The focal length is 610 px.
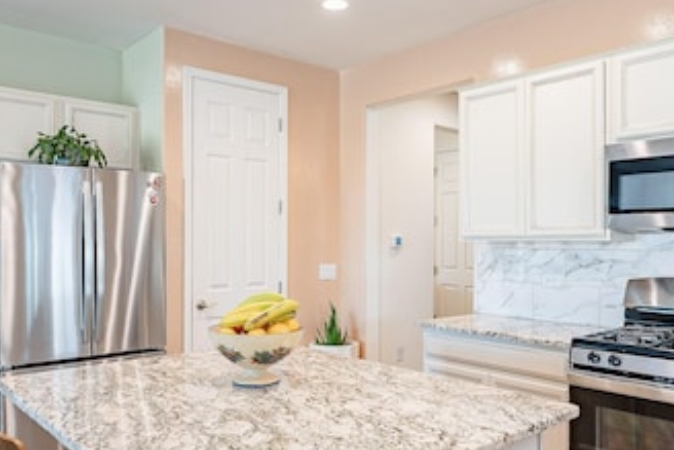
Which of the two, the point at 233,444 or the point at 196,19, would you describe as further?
the point at 196,19

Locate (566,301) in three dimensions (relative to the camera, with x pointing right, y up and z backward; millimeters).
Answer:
(1260, -420, -3299)

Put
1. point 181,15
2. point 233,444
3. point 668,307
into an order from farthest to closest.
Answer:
1. point 181,15
2. point 668,307
3. point 233,444

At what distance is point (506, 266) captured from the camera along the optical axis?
11.9ft

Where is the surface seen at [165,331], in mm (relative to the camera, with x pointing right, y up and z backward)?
(-1018, -640, -3623)

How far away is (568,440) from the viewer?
8.59ft

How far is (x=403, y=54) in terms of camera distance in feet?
14.0

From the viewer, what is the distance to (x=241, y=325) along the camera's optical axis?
1.66 m

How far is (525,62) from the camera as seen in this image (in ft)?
11.4

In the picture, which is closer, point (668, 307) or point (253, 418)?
point (253, 418)

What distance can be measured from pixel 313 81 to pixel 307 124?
13.6 inches

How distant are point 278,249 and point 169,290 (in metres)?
0.85

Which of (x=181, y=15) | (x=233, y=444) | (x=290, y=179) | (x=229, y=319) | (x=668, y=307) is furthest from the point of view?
(x=290, y=179)

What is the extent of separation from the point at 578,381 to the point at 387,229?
7.35ft

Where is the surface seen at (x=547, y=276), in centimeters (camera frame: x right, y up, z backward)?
(119, -29, -340)

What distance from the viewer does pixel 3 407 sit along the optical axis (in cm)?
317

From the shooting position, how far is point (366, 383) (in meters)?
1.80

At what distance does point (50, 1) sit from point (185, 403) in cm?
276

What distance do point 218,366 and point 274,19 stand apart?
235cm

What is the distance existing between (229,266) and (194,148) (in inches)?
31.2

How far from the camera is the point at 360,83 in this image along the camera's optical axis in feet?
15.0

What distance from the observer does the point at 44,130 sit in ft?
11.9

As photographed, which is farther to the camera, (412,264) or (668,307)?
(412,264)
